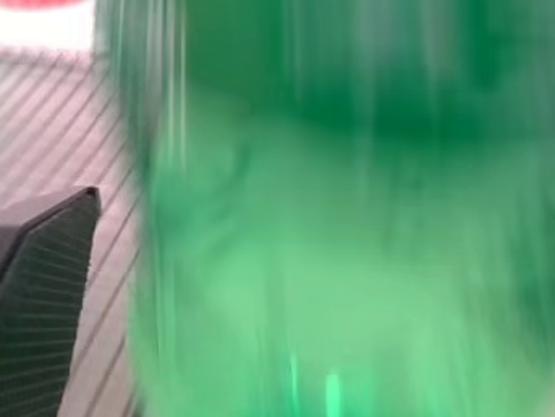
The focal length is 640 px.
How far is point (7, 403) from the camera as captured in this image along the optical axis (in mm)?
68

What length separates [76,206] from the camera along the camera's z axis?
92 mm

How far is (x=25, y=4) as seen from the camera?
43.6 centimetres

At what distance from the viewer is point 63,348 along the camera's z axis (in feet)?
0.283

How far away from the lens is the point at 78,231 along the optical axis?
93mm

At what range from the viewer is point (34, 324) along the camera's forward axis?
0.247ft

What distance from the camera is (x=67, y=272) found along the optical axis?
0.088 meters

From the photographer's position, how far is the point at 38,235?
7.7 centimetres

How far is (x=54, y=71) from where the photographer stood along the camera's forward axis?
1.221 feet
